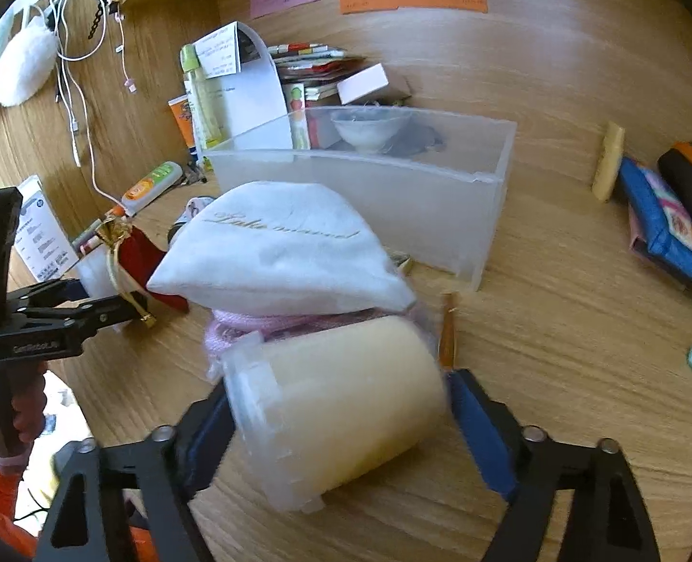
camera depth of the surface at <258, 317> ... 13 centimeters
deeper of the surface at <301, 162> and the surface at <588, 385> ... the surface at <301, 162>
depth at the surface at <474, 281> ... 18 centimeters
